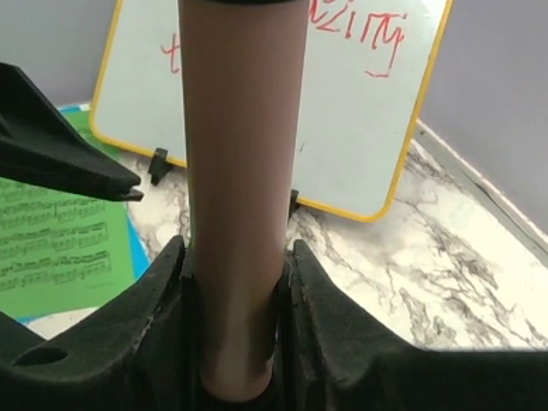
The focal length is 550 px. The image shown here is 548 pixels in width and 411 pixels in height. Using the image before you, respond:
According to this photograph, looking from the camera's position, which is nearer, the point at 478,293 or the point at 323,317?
the point at 323,317

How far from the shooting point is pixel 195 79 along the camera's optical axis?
0.080 metres

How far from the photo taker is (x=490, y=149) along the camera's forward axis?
668mm

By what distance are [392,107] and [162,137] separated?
0.813 ft

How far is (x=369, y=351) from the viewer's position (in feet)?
0.245

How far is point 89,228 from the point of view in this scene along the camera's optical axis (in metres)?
0.555

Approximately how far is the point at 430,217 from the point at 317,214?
12.8cm

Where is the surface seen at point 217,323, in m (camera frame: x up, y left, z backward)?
(-0.024, 0.011, -0.113)

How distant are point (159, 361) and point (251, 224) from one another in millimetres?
27

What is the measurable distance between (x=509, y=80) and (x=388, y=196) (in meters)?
0.205

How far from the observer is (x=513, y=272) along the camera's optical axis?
57.8 centimetres

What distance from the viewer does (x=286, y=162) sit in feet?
0.301

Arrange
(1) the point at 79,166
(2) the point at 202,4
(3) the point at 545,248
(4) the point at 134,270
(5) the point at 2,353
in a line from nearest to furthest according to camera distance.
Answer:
1. (2) the point at 202,4
2. (1) the point at 79,166
3. (5) the point at 2,353
4. (4) the point at 134,270
5. (3) the point at 545,248

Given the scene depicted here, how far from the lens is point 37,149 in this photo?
0.507 feet

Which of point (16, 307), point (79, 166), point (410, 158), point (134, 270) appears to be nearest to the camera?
point (79, 166)

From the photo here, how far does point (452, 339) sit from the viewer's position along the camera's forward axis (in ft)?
1.676

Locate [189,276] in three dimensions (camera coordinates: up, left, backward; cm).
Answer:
(-1.5, 1.8, -11.8)

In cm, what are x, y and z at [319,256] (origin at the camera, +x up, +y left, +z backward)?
(-5.1, -4.5, -56.3)

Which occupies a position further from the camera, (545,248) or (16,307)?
(545,248)

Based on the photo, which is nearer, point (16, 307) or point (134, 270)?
point (16, 307)

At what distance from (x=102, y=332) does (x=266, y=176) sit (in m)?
0.035

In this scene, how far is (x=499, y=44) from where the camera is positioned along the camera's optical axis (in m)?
0.612

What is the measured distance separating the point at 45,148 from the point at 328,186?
0.431 metres
